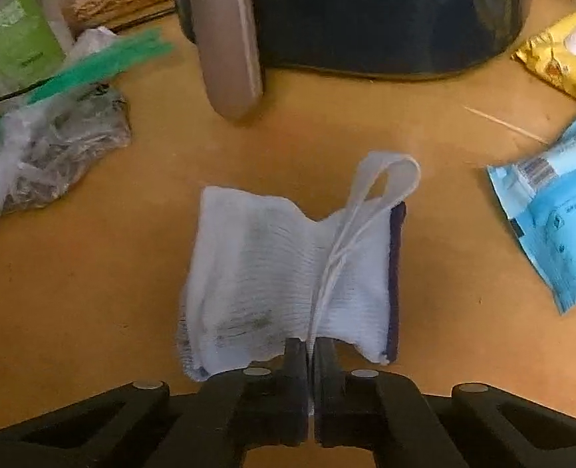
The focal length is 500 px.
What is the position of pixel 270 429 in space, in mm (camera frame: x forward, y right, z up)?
(100, -4, -41)

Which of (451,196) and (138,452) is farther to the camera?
(451,196)

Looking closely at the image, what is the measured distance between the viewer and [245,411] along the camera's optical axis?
9.8 centimetres

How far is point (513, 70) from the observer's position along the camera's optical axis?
27.7 centimetres

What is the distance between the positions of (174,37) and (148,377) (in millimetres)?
280

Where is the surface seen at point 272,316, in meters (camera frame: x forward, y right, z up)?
(0.169, -0.005, -0.028)

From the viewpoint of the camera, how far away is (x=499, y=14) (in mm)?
254

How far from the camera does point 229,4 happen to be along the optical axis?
21.1 centimetres

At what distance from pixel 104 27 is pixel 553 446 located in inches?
17.65

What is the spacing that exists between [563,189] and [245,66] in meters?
0.158

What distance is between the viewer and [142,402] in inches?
3.57

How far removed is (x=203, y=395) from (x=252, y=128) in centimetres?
21.0

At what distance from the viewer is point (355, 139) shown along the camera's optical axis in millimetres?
264

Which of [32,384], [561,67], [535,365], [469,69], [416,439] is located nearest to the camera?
[416,439]

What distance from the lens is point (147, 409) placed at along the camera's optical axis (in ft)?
0.290

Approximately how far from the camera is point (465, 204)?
0.226 m

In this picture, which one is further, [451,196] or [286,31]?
[286,31]

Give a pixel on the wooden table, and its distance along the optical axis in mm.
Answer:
(81,367), 211 mm
